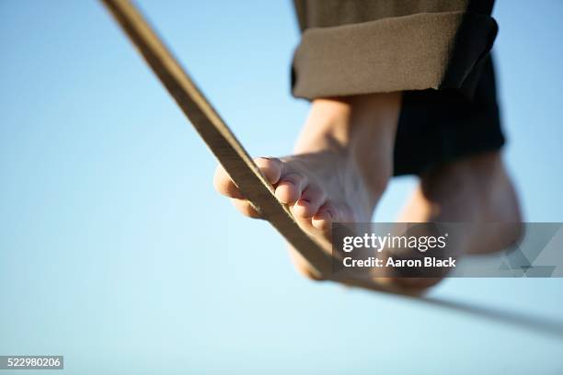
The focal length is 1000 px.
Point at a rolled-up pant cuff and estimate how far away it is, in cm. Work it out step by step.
Pixel: (393, 54)
Opposite edges: (293, 69), (492, 41)
Size in pixels = √((492 − 293)² + (69 − 41)²) = 201 px
Real size ≈ 20.0 cm
Distance from the camera = focal length × real size ÷ size in pixels = 1000 × 20.0 ÷ 201 = 99.5 cm
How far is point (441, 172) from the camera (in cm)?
144.9
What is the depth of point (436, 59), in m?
0.97
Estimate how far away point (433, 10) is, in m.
0.97
